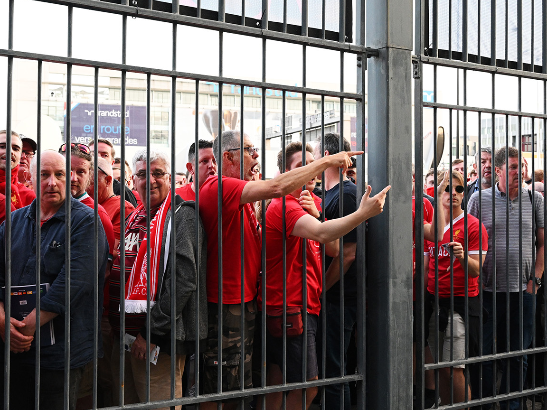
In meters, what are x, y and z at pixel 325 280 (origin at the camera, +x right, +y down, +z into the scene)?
(0.32, 0.46, 4.37)

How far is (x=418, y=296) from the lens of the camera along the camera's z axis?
184 inches

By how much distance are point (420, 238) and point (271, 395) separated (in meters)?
1.38

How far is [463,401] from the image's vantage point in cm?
498

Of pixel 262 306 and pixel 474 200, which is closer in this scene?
pixel 262 306

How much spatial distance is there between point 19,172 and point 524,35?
4415mm

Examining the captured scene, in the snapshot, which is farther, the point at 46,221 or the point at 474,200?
the point at 474,200

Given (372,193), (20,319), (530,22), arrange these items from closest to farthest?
(20,319)
(372,193)
(530,22)

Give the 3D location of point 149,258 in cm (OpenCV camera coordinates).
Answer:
(-66, 29, 378)

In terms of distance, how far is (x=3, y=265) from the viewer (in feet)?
13.7

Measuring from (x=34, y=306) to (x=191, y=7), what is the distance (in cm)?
179

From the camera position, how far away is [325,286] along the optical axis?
4.28 m

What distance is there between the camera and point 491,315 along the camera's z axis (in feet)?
18.0

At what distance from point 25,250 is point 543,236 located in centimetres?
360

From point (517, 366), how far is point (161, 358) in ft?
8.85

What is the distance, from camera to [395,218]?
4.37 m

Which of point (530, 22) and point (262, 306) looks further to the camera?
point (530, 22)

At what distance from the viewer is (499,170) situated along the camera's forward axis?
207 inches

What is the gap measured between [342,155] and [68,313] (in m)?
1.70

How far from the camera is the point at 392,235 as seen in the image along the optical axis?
436cm

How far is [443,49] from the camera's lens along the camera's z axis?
4.83m

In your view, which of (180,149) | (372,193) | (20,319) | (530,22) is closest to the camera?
(20,319)

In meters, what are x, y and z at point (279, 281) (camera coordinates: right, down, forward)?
(0.04, 0.48, 4.46)
